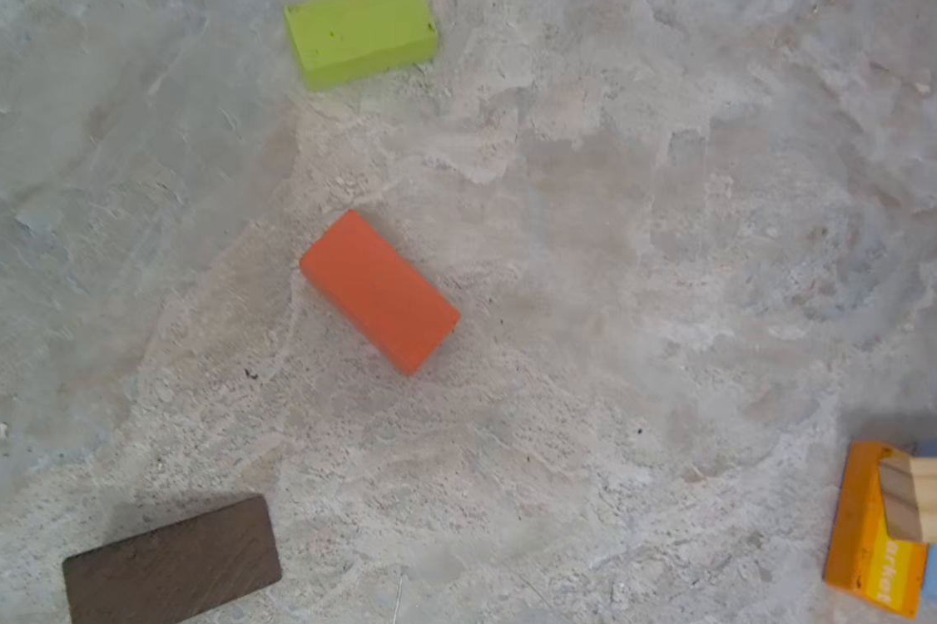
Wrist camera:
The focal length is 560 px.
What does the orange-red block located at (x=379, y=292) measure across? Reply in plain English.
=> Side to side, the width of the orange-red block located at (x=379, y=292) is about 3.1 centimetres.
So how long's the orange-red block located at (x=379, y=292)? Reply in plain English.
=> End to end, the orange-red block located at (x=379, y=292) spans about 6.0 centimetres.
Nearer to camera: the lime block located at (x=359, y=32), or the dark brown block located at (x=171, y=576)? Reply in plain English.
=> Looking at the lime block located at (x=359, y=32) and the dark brown block located at (x=171, y=576), the camera sits closer to the dark brown block.
